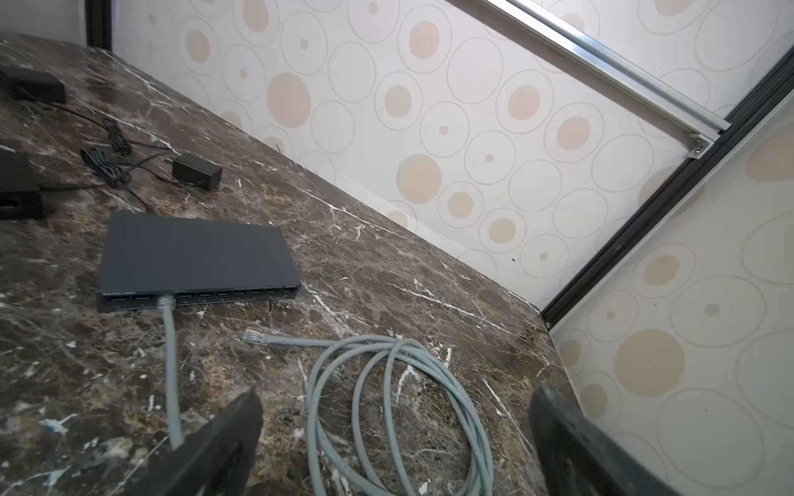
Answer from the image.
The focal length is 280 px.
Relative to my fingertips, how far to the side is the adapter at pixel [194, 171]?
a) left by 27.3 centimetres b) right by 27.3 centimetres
a) left by 27.3 centimetres
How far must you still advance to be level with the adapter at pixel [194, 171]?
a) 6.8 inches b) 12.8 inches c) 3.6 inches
b) 12.8 inches
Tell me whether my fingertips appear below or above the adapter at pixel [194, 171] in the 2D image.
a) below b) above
a) below
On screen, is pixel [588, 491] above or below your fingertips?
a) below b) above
a) below
